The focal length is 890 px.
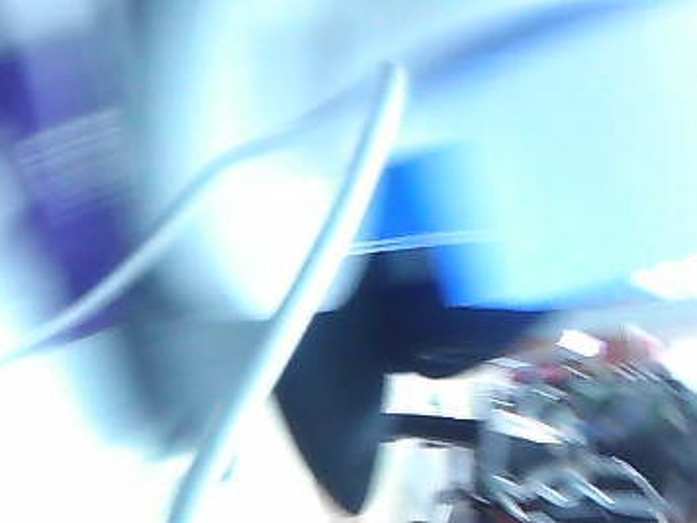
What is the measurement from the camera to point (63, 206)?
36.9 centimetres

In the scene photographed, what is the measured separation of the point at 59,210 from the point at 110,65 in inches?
2.57

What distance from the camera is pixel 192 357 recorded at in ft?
1.44

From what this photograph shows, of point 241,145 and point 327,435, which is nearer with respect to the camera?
point 241,145

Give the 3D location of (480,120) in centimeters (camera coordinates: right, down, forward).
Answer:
(5.1, -5.5, 35.2)

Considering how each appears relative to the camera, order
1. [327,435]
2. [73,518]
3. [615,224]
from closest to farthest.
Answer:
[615,224]
[73,518]
[327,435]

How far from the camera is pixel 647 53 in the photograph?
315 mm

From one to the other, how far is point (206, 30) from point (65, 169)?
0.08 m

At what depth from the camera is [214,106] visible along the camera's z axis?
361 millimetres

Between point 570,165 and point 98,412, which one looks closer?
point 570,165

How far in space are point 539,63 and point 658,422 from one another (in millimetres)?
2462

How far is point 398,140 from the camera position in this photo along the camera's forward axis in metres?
0.39

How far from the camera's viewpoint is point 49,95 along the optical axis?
13.19 inches

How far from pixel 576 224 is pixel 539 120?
0.133 feet

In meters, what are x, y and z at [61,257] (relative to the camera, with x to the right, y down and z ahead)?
(-0.125, -0.002, 0.378)

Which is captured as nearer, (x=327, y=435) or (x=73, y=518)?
(x=73, y=518)

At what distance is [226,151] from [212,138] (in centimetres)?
1.2

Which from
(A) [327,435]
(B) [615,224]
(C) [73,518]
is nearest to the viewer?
(B) [615,224]

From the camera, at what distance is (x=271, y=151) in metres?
0.38

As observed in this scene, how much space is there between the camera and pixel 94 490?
1.381 feet

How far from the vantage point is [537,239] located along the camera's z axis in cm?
35.0

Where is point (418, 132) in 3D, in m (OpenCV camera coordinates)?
(0.029, -0.055, 0.379)

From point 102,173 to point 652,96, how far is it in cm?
22.0
